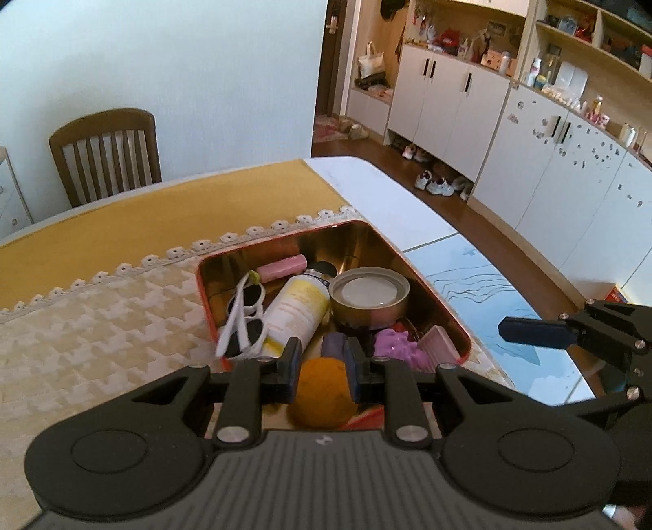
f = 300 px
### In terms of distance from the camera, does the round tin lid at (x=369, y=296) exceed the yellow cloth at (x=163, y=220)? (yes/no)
no

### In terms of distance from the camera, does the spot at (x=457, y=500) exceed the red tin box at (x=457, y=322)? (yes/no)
no

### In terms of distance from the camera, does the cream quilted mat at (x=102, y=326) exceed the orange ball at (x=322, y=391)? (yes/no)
yes

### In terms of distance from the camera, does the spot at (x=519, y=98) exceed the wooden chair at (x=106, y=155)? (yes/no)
yes

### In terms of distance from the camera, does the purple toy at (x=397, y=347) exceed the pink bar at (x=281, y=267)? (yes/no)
no

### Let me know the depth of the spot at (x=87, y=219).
0.371 m

